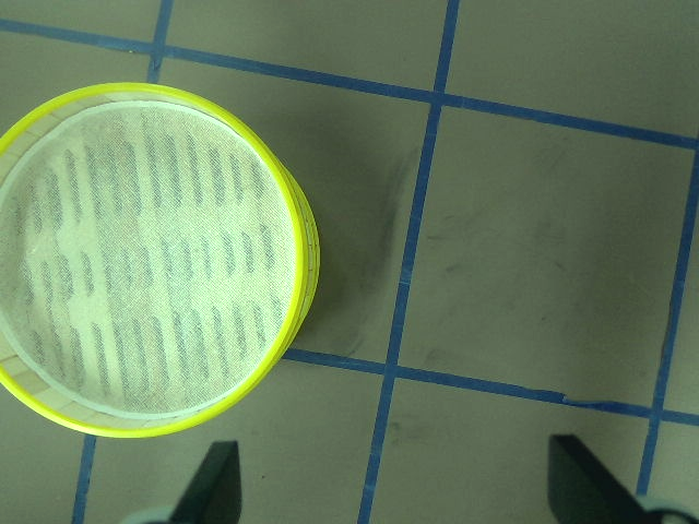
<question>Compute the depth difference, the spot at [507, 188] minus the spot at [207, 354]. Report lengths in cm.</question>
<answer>9.1cm</answer>
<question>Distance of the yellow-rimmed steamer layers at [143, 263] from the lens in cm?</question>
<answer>34.3cm</answer>
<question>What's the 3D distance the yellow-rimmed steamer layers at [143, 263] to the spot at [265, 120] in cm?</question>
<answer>16.3cm</answer>
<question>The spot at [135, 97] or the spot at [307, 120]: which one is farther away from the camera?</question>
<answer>the spot at [307, 120]</answer>
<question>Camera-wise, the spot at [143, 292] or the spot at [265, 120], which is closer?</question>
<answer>the spot at [143, 292]</answer>
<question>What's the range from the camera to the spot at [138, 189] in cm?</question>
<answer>34.2cm</answer>
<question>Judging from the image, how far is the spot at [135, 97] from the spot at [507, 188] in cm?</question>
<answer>29.7cm</answer>
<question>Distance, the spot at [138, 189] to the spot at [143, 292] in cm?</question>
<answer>7.1cm</answer>
